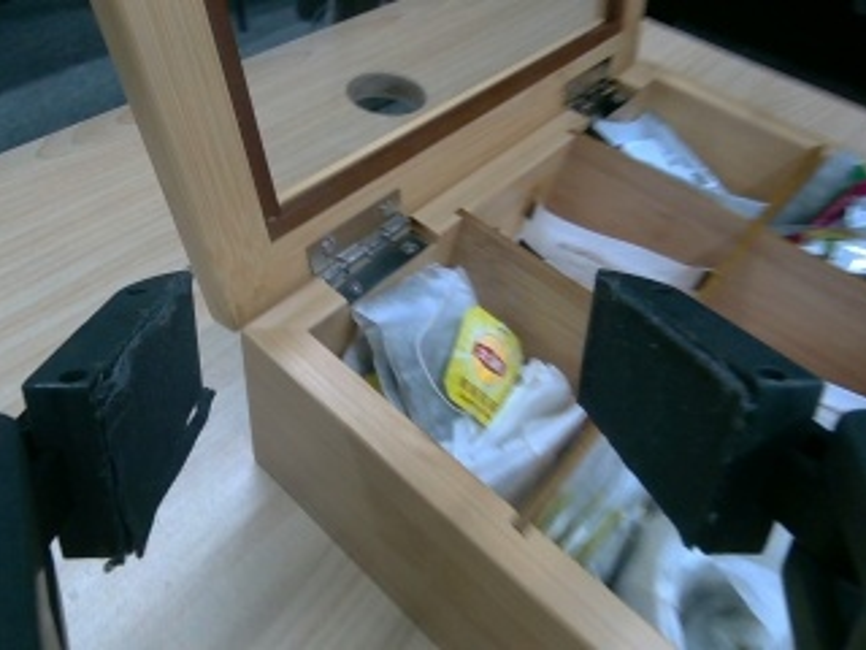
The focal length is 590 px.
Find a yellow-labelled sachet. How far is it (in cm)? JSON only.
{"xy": [485, 364], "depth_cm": 17.4}
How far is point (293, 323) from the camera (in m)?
0.151
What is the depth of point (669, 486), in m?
0.084
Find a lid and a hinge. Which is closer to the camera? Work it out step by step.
Lid: pixel (353, 117), depth ≈ 34.6 cm
Hinge: pixel (366, 250), depth ≈ 17.2 cm
Compare the depths: 17.2 < 34.6
Closer: hinge
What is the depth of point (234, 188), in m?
0.135
